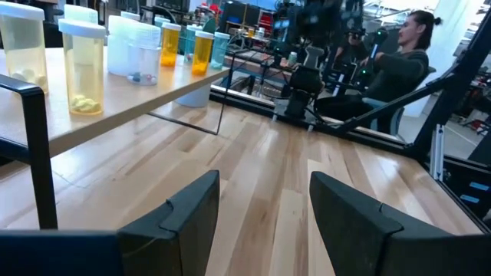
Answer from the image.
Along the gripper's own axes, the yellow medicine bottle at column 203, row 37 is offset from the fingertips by 74 millimeters left, 73 millimeters up and 293 millimeters forward.
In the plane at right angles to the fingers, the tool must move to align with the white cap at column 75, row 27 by 118 millimeters left and 69 millimeters up.
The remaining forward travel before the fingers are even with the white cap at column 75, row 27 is 72 millimeters.
